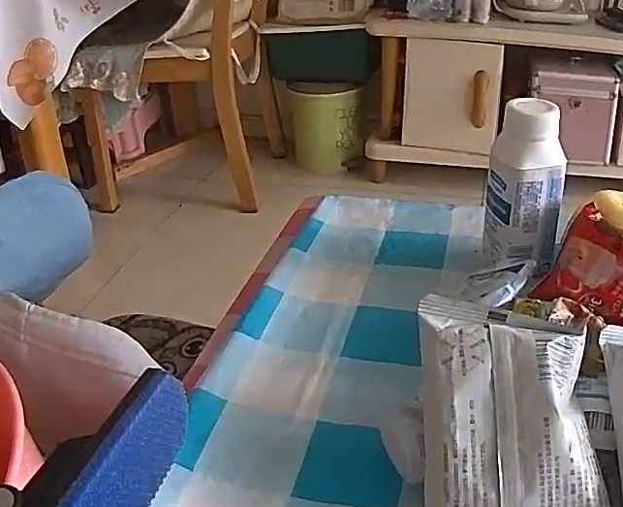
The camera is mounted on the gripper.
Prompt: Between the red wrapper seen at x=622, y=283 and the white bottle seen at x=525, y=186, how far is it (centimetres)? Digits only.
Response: 10

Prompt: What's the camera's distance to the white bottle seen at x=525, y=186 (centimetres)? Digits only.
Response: 40

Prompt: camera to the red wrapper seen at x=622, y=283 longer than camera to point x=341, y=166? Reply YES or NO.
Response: NO

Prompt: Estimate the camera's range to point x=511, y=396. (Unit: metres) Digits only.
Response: 0.27

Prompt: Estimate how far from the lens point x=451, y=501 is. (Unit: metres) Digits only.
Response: 0.25

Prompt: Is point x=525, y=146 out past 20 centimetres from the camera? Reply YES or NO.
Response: YES

